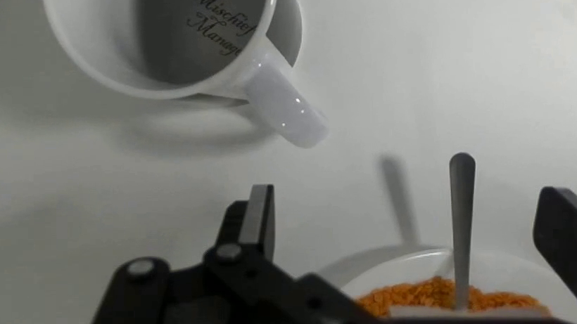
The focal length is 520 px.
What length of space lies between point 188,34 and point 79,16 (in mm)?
79

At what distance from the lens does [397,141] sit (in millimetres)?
275

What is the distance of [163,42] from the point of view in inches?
10.67

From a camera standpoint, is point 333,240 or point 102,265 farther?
point 102,265

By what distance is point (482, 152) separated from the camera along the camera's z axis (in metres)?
0.269

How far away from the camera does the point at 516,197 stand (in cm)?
26.8

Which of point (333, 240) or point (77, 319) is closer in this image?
point (333, 240)

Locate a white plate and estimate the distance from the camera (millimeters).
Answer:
[541,276], 268 millimeters

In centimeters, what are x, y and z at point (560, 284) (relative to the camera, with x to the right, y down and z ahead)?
(14.5, 6.6, 26.6)

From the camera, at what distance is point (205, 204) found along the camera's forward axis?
29.2 cm

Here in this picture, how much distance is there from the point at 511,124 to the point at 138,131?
0.207 m

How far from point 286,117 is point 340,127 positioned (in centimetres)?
8.6

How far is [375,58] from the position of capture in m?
0.274

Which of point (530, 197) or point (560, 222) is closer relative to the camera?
point (560, 222)

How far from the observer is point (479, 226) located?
271 millimetres

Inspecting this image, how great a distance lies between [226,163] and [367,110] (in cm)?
8.5

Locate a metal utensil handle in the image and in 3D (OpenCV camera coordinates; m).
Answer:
(461, 207), at (0.092, 0.024, 0.267)

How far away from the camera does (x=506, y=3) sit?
0.863ft

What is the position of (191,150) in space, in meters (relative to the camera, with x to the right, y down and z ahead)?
(-0.055, -0.007, 0.291)
